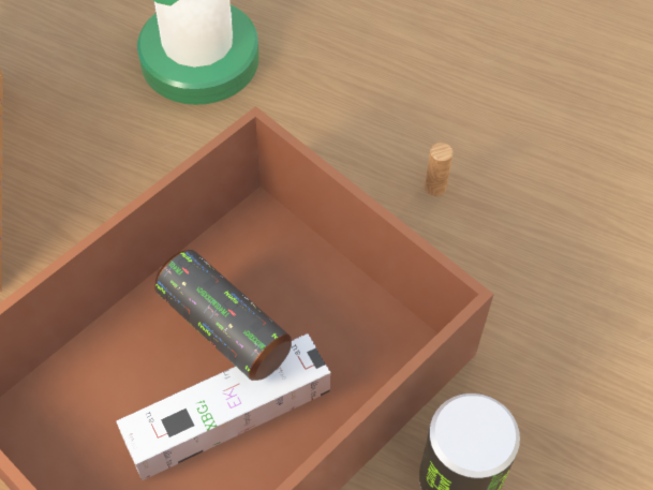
Looking through the camera, the can seen at x=468, y=455 is about 34.3 inches away.
In the real scene, the cylinder seen at x=439, y=168 and the box seen at x=221, y=410 are separated by 13.3 inches, point to point.
Looking through the camera, the cylinder seen at x=439, y=168 is about 43.2 inches away.
